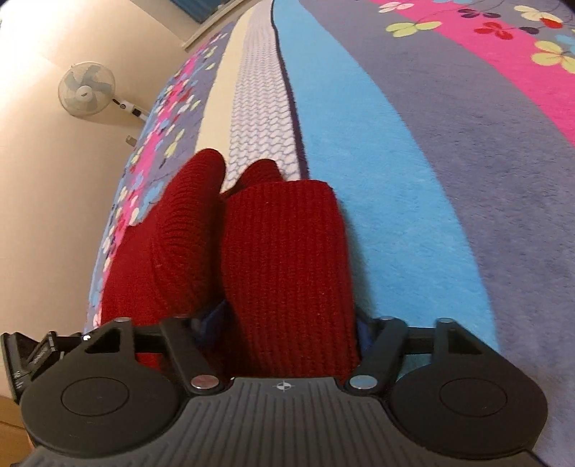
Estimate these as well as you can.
Prompt: Which of the spot at pixel (483, 338) and the spot at pixel (69, 187) is at the front, depth-wise?
[A] the spot at pixel (483, 338) [B] the spot at pixel (69, 187)
Response: A

Prompt: Looking at this photo, what's the depth of the spot at pixel (439, 259)?
[A] 14.3 cm [B] 26.0 cm
Response: A

Prompt: Depth check: which is nearer the camera, the spot at pixel (486, 245) or the spot at pixel (207, 98)?
[A] the spot at pixel (207, 98) [B] the spot at pixel (486, 245)
Response: B

